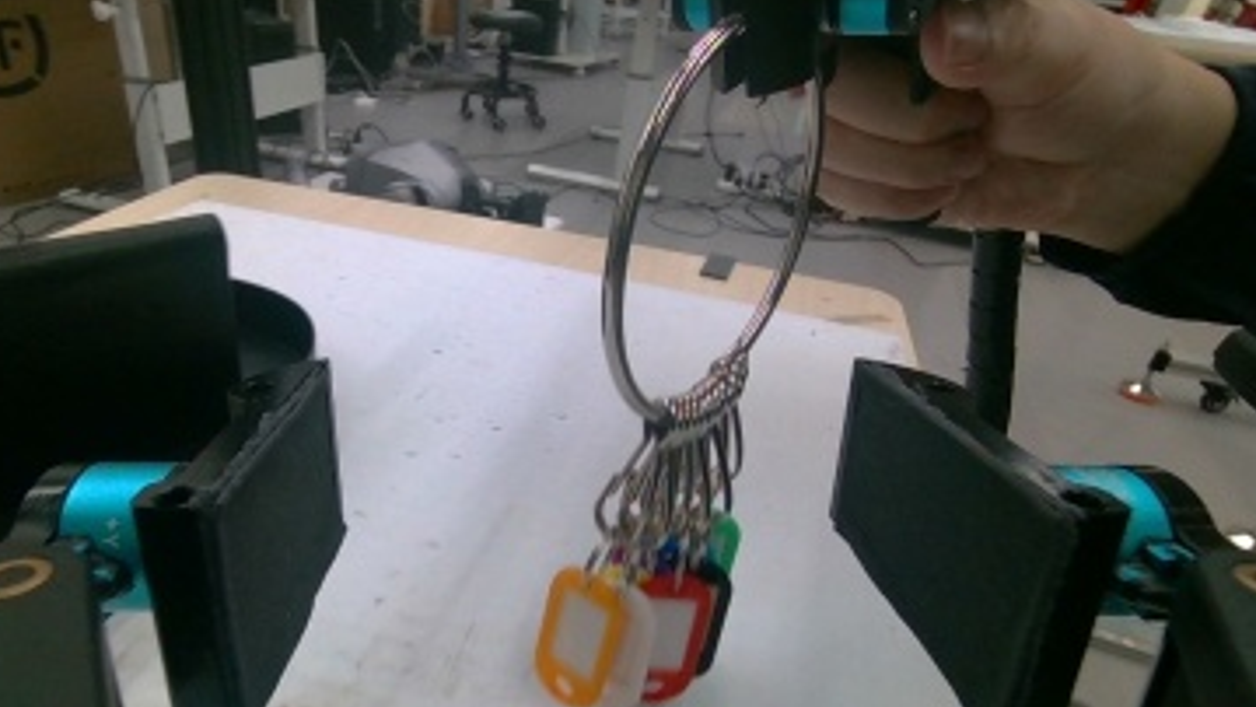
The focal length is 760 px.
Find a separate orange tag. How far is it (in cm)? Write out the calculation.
Pixel: (586, 621)
Endpoints: (543, 626), (616, 652)
Apparent size = sqrt((616 - 543)**2 + (652 - 626)**2) = 77 px
Physical size ~ 2.1 cm
Distance = focal length * physical size / apparent size = 760 * 2.1 / 77 = 20.7 cm
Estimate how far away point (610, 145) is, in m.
3.25
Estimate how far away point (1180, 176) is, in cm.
24.2
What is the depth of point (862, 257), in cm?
243.7
